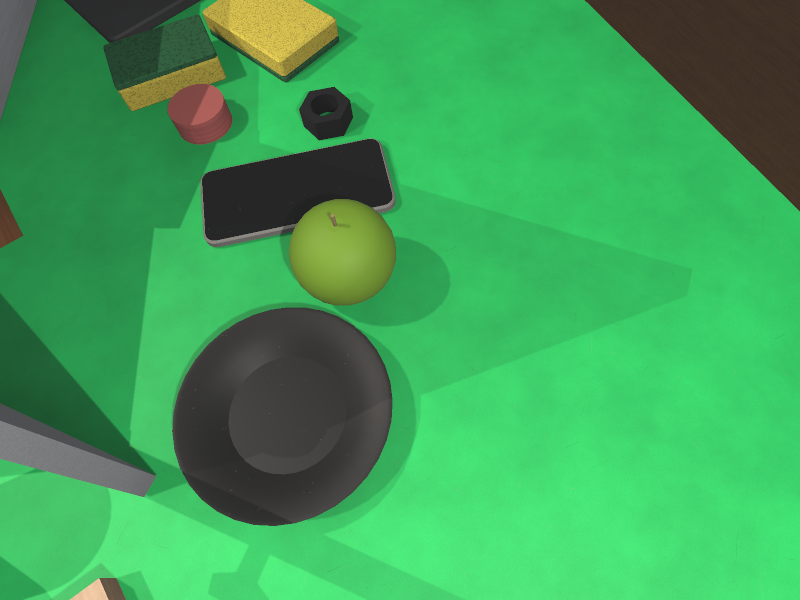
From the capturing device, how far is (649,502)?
33.2cm

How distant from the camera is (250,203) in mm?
441

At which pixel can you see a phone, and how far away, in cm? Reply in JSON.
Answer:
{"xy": [291, 190], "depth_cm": 44.4}

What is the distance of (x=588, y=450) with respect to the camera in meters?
0.35

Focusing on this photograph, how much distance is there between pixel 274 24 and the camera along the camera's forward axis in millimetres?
511

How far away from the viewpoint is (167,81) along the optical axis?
495mm

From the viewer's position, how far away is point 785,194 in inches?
59.04

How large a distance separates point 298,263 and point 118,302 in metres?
0.16

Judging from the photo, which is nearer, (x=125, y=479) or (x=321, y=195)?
(x=125, y=479)

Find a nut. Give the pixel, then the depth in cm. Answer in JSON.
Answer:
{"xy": [325, 105], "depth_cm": 48.5}

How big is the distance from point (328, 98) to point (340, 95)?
0.01 metres

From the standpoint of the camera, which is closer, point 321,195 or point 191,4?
point 321,195

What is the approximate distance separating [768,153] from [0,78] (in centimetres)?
178.4

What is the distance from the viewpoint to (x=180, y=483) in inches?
13.91

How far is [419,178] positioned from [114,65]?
29.5 centimetres

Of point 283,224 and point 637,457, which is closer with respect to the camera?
point 637,457

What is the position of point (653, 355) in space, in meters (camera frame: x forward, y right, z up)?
(0.373, 0.173, -0.038)

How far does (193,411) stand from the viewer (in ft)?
1.18

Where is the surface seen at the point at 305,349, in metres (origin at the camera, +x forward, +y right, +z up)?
(0.383, -0.066, -0.035)
